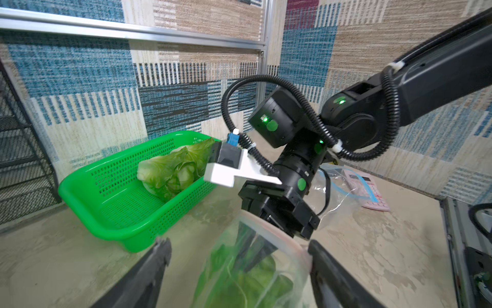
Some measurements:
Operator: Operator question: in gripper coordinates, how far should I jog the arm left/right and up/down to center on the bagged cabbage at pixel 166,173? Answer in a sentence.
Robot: It's 16.5 cm to the left and 13.9 cm down in the gripper's frame.
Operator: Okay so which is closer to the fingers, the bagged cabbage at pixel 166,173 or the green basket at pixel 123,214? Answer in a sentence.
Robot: The closer one is the bagged cabbage.
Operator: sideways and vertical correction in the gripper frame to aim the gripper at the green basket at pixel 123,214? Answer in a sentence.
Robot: To line the gripper up with the green basket at pixel 123,214 in its own frame, it should move 26.6 cm to the left and 22.0 cm down.
